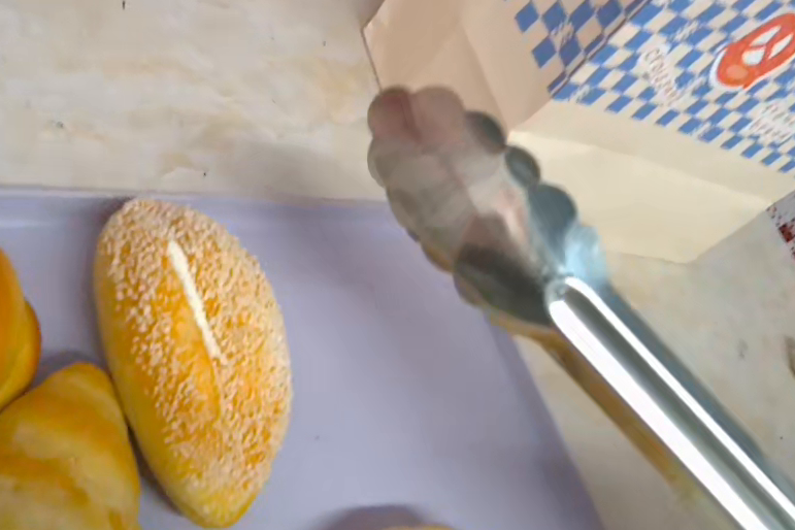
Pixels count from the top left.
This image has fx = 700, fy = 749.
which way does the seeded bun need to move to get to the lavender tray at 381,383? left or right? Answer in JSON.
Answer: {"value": "right"}
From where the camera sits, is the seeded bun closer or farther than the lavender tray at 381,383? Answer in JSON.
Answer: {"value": "closer"}
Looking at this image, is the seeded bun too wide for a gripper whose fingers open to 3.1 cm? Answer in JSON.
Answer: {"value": true}
